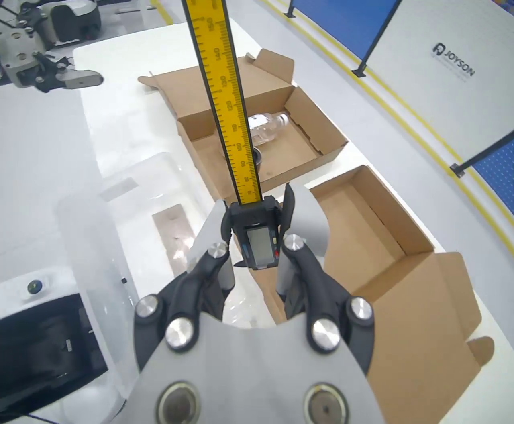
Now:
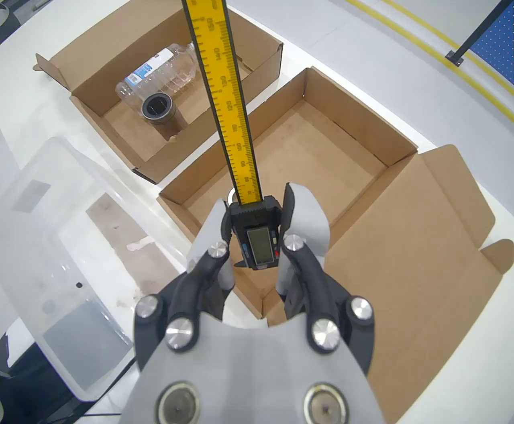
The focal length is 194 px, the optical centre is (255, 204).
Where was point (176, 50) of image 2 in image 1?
[269, 119]
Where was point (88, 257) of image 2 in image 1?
[142, 257]
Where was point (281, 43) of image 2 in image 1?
[347, 141]
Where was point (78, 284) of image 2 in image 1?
[123, 279]
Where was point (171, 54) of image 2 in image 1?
[265, 121]
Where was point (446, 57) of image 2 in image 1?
[450, 167]
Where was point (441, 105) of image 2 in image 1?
[439, 207]
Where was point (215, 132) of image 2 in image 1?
[277, 186]
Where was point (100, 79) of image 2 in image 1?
[203, 117]
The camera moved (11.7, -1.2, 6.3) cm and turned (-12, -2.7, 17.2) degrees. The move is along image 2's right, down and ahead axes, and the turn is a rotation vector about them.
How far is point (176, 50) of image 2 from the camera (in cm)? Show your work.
In image 1: (269, 119)
Lens distortion: too large to triangulate
Estimated depth ≈ 32.0 cm
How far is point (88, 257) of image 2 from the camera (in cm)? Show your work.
In image 1: (142, 257)
Lens distortion: too large to triangulate
Estimated depth ≈ 31.0 cm
